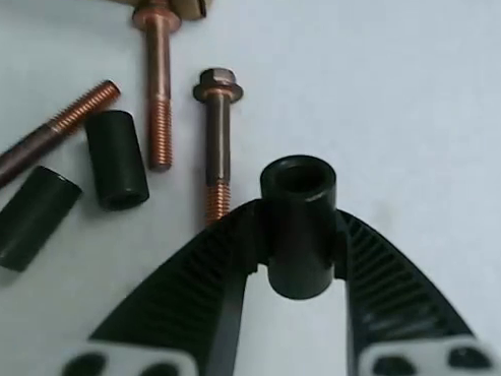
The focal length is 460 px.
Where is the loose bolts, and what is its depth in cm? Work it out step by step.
Location: (218, 137)
Edge pixels: (215, 68), (229, 202)
Size in pixels = √((229 − 215)² + (202 − 68)²) = 135 px
Actual size ≈ 5.4 cm
Depth = focal length × actual size / size in pixels = 460 × 5.4 / 135 = 18.4 cm
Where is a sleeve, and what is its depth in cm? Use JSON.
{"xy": [302, 233], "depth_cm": 11.8}
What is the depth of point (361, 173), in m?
0.19
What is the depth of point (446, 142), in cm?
20.2
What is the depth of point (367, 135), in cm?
20.0
